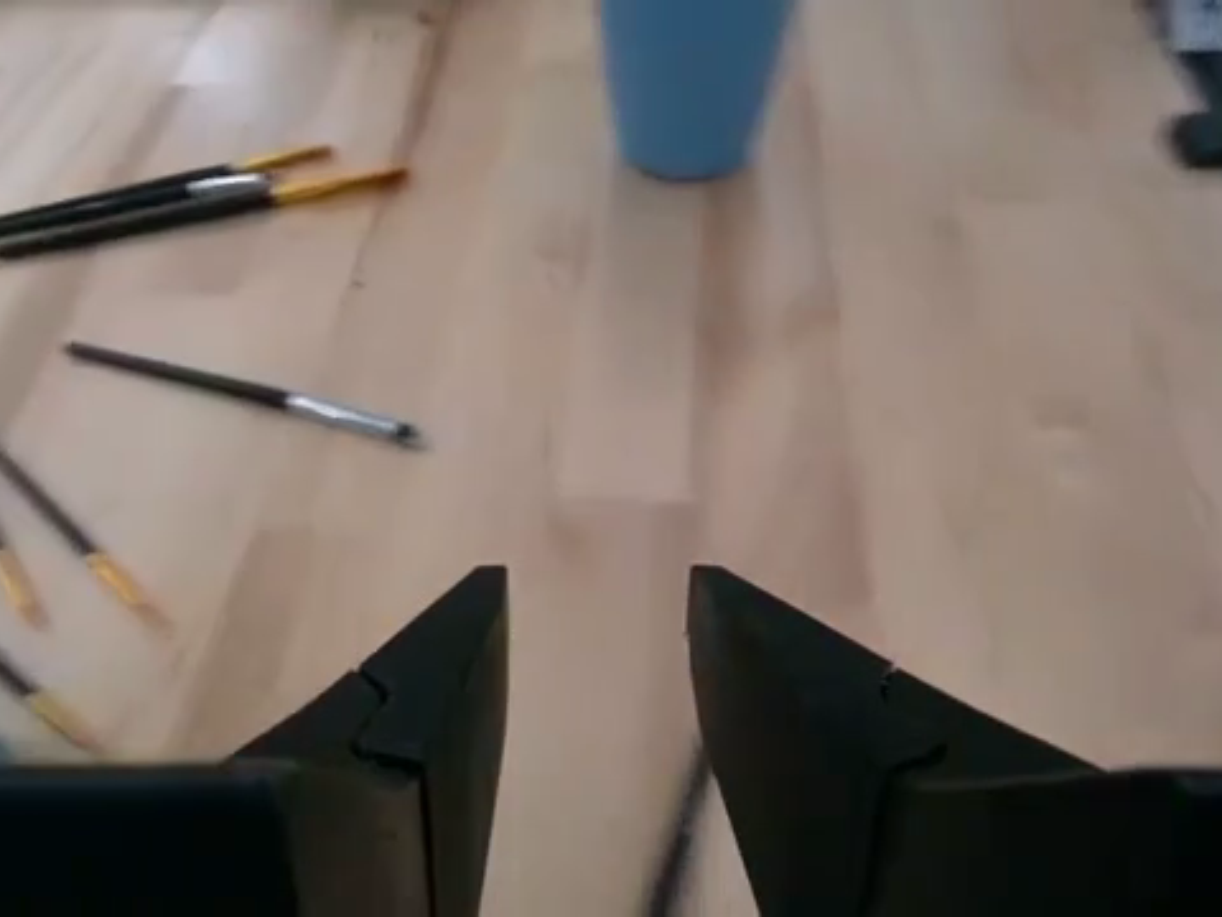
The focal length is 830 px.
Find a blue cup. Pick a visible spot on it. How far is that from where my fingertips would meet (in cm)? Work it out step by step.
Where the fingertips would meet: pixel (602, 609), depth ≈ 11.0 cm
Blue cup: pixel (691, 49), depth ≈ 28.4 cm
Forward = object depth - fingertip depth = 28.4 - 11.0 = 17.4 cm
Right of the fingertips ≈ 4.7 cm
Down from the fingertips ≈ -16.3 cm
Total distance = sqrt(forward^2 + right^2 + down^2) = sqrt(17.4^2 + 4.7^2 + (-16.3)^2) = 24.3 cm
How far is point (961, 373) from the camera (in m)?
0.270
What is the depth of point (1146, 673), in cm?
21.0
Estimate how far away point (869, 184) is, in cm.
32.6
